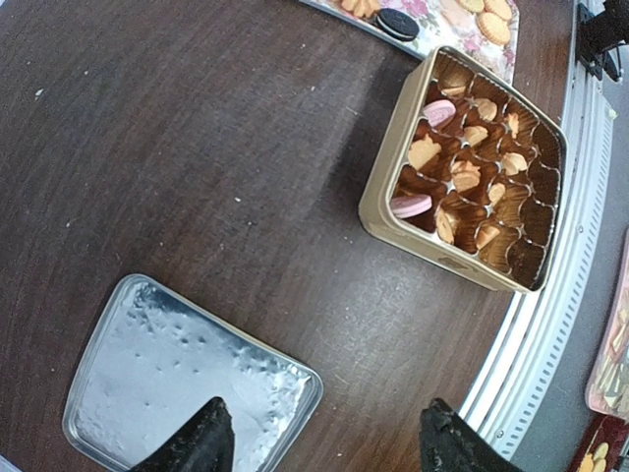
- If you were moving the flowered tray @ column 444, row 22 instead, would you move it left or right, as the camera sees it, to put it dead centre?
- Left
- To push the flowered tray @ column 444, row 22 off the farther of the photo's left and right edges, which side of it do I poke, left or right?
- Right
